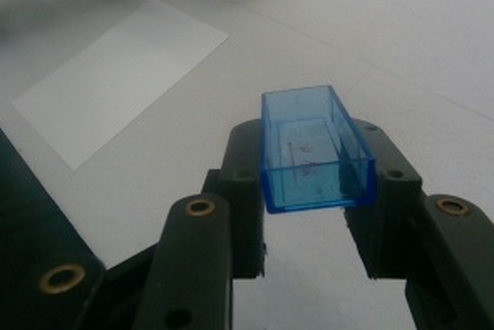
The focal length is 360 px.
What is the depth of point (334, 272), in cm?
17.5
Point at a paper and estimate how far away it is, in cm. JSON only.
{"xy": [82, 104], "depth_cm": 27.2}
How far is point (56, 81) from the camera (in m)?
0.293
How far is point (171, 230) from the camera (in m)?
0.065
